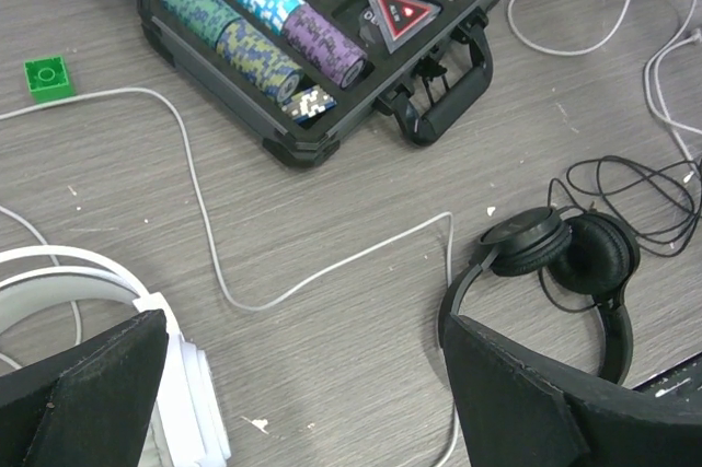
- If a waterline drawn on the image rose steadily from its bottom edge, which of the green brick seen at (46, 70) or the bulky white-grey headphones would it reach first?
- the bulky white-grey headphones
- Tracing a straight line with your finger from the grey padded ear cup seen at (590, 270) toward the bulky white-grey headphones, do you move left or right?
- left
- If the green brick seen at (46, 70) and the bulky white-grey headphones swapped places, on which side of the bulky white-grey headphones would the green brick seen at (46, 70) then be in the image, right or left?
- right
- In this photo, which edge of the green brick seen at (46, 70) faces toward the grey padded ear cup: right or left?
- right
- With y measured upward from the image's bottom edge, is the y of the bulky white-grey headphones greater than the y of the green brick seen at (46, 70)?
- no
